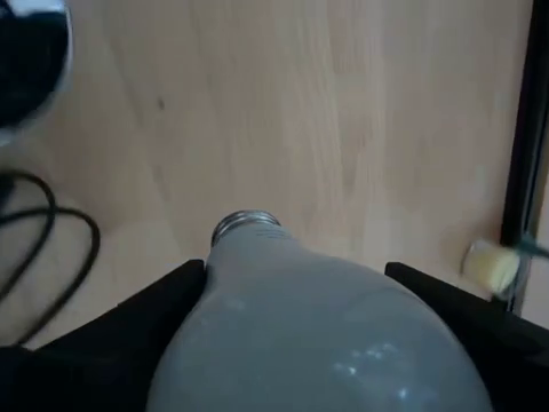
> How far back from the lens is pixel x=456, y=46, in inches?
It's roughly 11.4 inches from the lens.
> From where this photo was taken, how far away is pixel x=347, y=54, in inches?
Somewhere near 9.6 inches.
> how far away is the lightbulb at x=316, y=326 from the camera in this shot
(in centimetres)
Close to 5.6 centimetres.
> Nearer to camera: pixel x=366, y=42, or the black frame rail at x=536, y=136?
Pixel x=366, y=42, it seems.
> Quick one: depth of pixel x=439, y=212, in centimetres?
I'd say 34.9 centimetres.
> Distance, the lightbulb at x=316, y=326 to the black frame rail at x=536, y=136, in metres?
0.408 metres or so.
